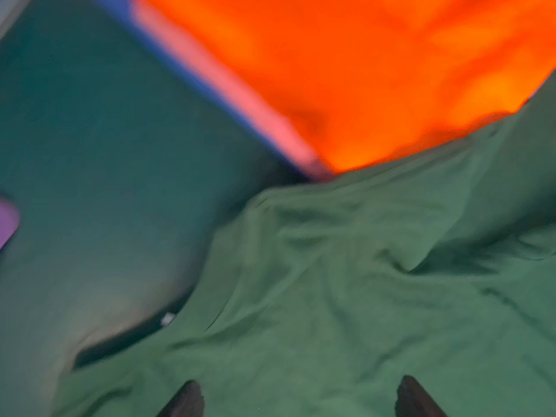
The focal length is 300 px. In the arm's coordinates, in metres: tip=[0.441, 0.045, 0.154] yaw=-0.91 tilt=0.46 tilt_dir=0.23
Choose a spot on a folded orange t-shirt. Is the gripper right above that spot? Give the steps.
Folded orange t-shirt: pixel (361, 44)
Spot straight below the gripper: (258, 272)
Gap right in the image ≈ 0.050 m
Gap up in the image ≈ 0.132 m
Image right, in the arm's axes = (cos(yaw), sin(yaw)) = (cos(-0.91), sin(-0.91)) = (0.614, -0.790)
Image up, in the arm's axes = (-sin(yaw), cos(yaw)) = (0.790, 0.614)
Move = gap right × image right + gap up × image up = 0.050 × (0.614, -0.790) + 0.132 × (0.790, 0.614) = (0.135, 0.042) m
Target = tip + move = (0.441, 0.045) + (0.135, 0.042) = (0.576, 0.087) m
Distance to move = √(0.135² + 0.042²) = 0.141 m
Lined up (within 0.02 m)? 0.141 ≥ 0.02, so no
